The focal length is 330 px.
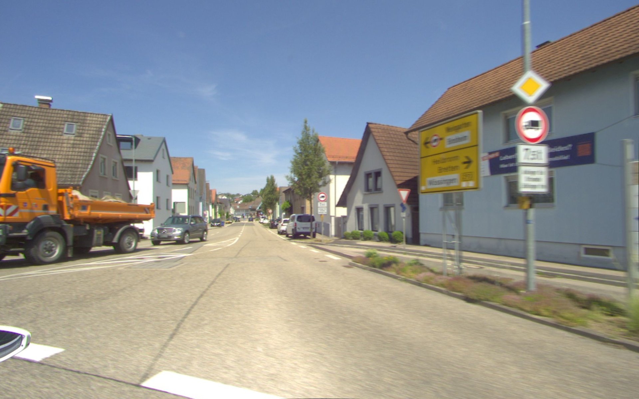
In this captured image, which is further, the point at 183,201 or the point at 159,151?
the point at 183,201

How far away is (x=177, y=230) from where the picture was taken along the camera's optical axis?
17.6m

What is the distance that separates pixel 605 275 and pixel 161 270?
12654 mm

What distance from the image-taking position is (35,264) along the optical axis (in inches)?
366

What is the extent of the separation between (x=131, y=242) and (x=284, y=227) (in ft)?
68.0

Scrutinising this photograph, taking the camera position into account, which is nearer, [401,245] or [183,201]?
[401,245]

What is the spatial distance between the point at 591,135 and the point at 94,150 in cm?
2596

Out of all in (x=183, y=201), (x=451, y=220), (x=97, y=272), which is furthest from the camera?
(x=183, y=201)

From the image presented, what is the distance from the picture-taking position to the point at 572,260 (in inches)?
450

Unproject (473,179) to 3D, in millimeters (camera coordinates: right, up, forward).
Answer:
(3011, 503, 6425)

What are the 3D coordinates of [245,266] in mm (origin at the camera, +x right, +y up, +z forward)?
(-2158, -1710, 9492)

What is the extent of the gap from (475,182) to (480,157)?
465 millimetres

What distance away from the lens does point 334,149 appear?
3322 cm

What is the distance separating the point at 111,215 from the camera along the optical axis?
38.9 ft

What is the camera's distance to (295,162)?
23.4m

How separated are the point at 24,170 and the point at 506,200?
1641 cm

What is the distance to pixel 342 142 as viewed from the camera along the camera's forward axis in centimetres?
3532

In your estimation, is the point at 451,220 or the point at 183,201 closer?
the point at 451,220

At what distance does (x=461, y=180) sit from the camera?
6.69m

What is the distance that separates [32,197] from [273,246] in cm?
1052

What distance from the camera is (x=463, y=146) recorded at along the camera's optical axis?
665 centimetres

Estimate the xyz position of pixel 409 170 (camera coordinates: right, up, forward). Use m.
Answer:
(5.77, 2.16, 20.97)

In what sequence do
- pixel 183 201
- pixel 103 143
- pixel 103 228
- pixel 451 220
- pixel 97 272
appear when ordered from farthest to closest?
pixel 183 201 → pixel 103 143 → pixel 451 220 → pixel 103 228 → pixel 97 272
